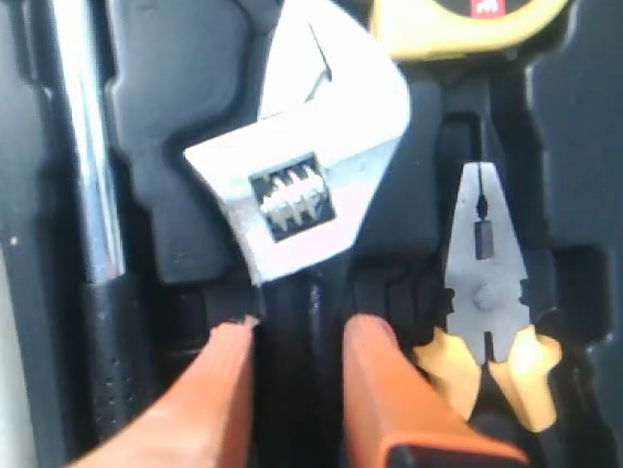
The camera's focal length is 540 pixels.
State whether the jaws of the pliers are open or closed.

Closed

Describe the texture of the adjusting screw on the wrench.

It has a ridged, threaded surface.

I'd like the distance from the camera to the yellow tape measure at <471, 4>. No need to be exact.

Approximately 14 centimetres

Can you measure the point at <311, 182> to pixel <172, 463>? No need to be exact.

Approximately 6 centimetres

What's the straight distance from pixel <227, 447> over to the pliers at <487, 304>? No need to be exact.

Approximately 11 centimetres

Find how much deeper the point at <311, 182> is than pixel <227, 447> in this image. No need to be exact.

Approximately 3 centimetres

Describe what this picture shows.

Orange gripper fingers reach toward an adjustable wrench in a black molded tool case that also holds pliers, a metal rod-like tool with a black grip, and part of a yellow tape measure.

